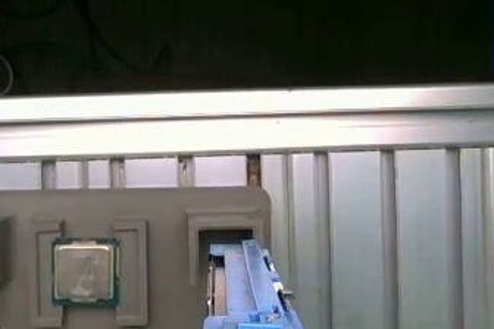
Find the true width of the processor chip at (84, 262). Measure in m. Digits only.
0.035
